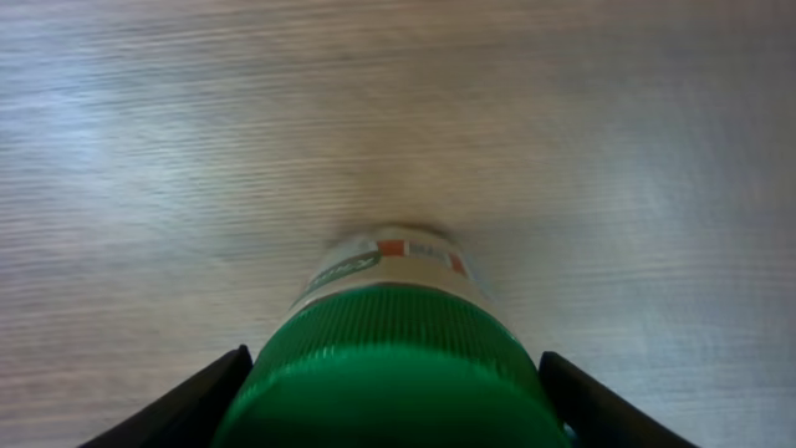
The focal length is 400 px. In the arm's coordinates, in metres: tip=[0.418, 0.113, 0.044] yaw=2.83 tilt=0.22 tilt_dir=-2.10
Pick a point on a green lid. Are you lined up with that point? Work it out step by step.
Green lid: at (393, 367)
Where the gripper would land: (393, 371)
Offset right in the image: about -0.002 m
Offset up in the image: about 0.015 m
Image right, in the arm's axes = (cos(yaw), sin(yaw)) = (cos(2.83), sin(2.83)) = (-0.952, 0.307)
Image up, in the arm's axes = (-sin(yaw), cos(yaw)) = (-0.307, -0.952)
Move = offset right * image right + offset up * image up = -0.002 * (-0.952, 0.307) + 0.015 * (-0.307, -0.952) = (-0.003, -0.015) m
Goal = tip + move = (0.418, 0.113) + (-0.003, -0.015) = (0.415, 0.098) m
Length of the move = sqrt((-0.003)^2 + (-0.015)^2) = 0.015 m
Lined up (within 0.02 m)? 0.015 < 0.02, so yes
